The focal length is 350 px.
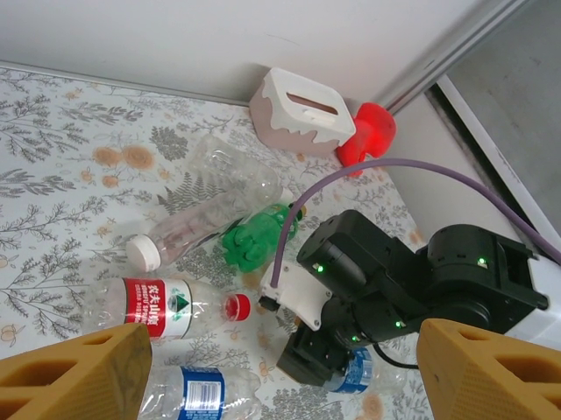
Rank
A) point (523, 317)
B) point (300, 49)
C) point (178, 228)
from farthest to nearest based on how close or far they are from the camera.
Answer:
point (300, 49)
point (178, 228)
point (523, 317)

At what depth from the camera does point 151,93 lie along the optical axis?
0.544 m

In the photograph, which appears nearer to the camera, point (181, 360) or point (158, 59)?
point (181, 360)

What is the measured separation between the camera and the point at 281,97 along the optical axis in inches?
23.40

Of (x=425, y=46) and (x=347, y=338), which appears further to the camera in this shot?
(x=425, y=46)

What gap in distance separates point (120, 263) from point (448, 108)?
84.2 cm

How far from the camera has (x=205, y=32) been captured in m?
0.552

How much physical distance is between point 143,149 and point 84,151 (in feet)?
0.251

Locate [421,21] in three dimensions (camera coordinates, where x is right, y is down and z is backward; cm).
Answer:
(30.6, -40.1, -72.5)

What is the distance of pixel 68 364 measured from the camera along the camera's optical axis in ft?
0.232

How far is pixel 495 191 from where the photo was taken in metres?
0.802

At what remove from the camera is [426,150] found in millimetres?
923

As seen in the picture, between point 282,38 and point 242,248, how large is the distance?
0.408 metres

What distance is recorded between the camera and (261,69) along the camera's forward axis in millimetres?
678

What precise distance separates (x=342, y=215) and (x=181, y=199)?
263 millimetres

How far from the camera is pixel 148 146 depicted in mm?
491

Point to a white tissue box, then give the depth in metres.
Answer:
(302, 108), 0.615 metres

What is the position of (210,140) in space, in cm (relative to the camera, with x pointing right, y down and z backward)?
(-10.7, -11.3, -55.8)
